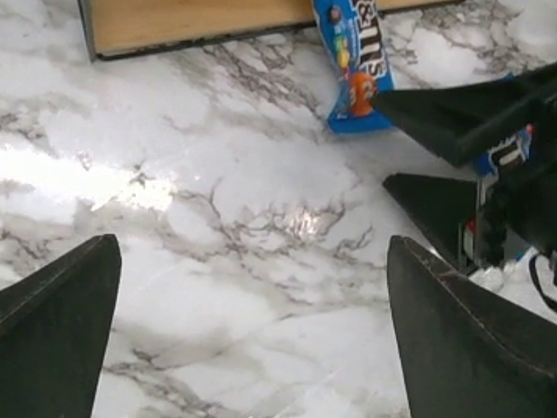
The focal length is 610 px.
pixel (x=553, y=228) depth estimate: 322 millimetres
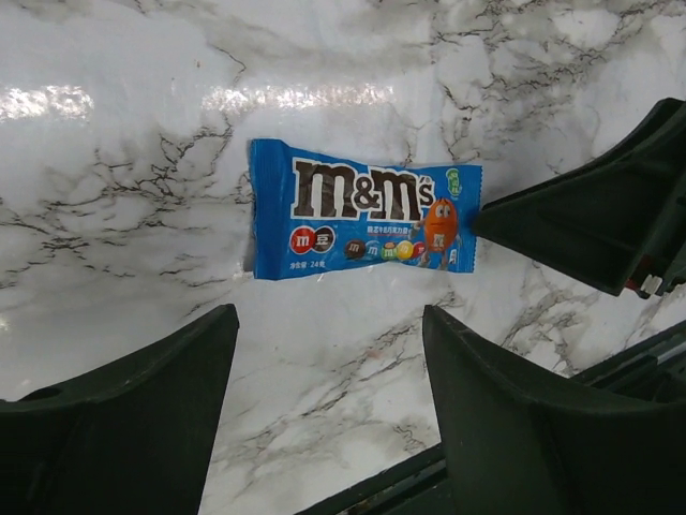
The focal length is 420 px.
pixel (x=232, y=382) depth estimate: 213 millimetres
